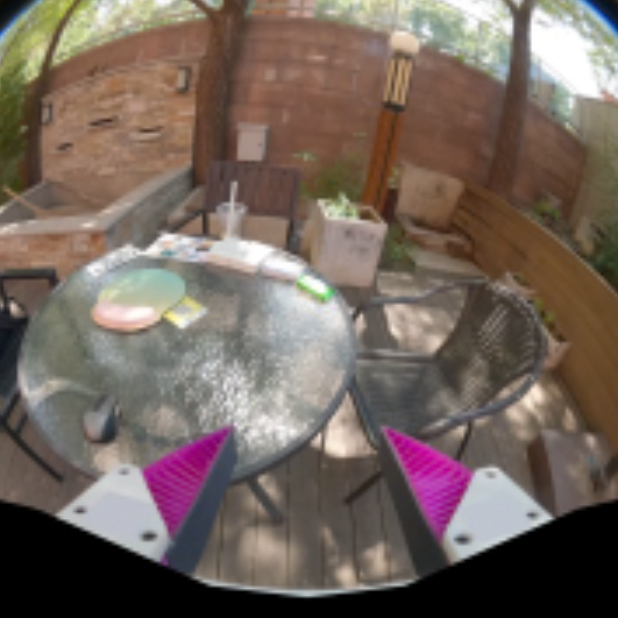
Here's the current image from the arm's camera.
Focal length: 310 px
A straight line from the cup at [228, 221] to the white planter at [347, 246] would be 129.4 centimeters long.
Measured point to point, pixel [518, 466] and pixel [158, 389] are 164.9 centimeters apart.
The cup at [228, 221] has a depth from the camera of 86.8 centimeters.
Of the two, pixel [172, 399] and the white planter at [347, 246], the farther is the white planter at [347, 246].
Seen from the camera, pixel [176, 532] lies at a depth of 6.3 centimeters.
